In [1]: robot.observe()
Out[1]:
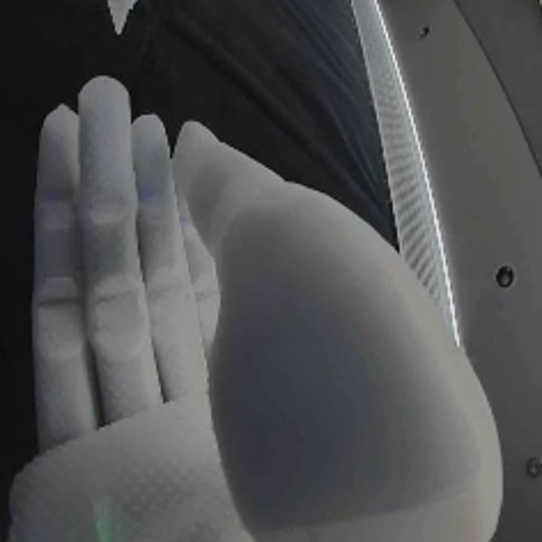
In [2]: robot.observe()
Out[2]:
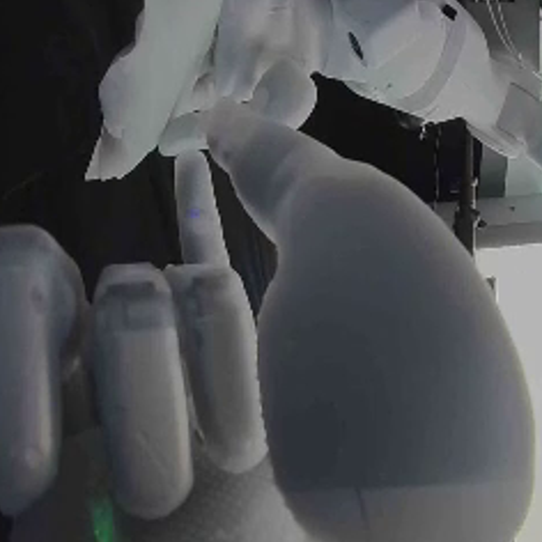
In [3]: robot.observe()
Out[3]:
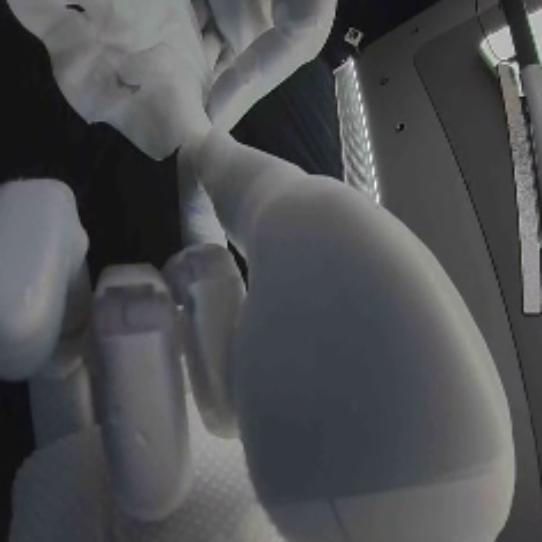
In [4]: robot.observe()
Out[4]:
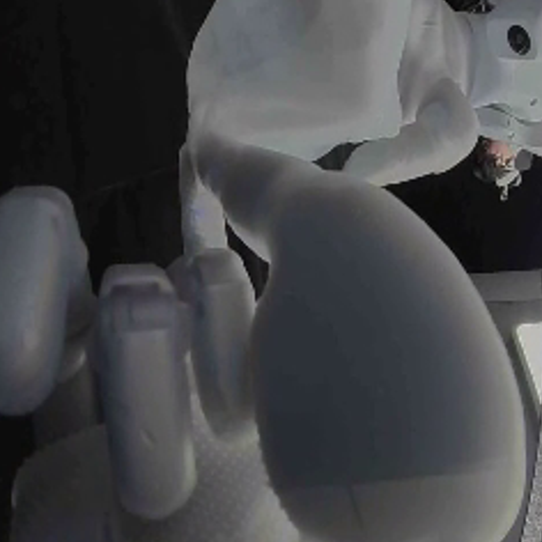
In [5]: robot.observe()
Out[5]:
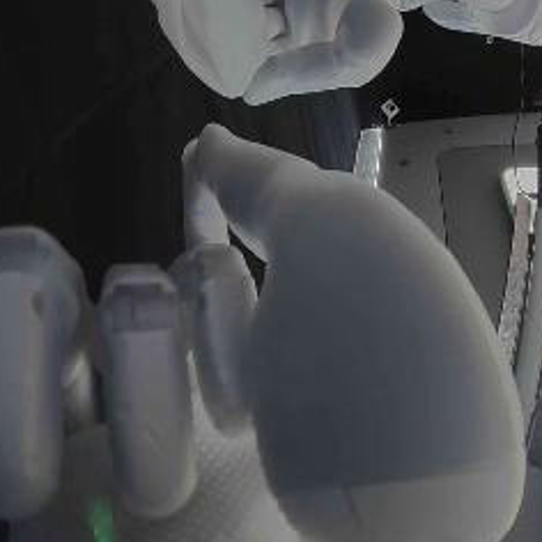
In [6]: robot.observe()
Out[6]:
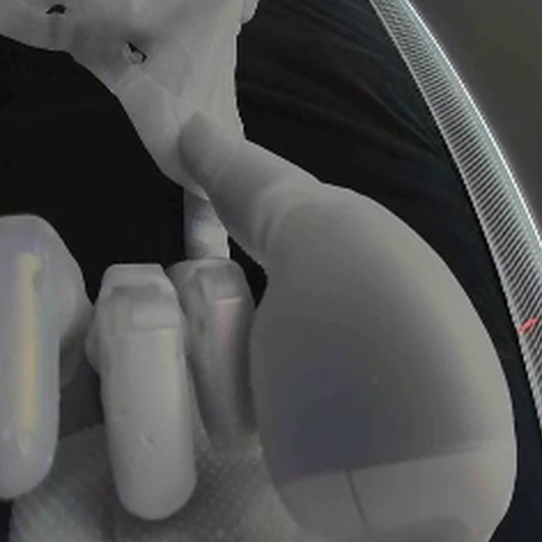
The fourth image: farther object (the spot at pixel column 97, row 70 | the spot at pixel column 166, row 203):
The spot at pixel column 166, row 203
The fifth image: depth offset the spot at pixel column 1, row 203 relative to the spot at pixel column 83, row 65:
-4.1 in
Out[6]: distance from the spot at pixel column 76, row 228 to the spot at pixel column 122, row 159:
6.6 in
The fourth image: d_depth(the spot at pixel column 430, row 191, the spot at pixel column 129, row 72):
87.1 in
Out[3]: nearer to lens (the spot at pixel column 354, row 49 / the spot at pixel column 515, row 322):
The spot at pixel column 515, row 322
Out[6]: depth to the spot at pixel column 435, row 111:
56.2 in
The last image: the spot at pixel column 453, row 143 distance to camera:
52.8 in
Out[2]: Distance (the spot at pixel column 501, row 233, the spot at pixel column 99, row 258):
117.7 in
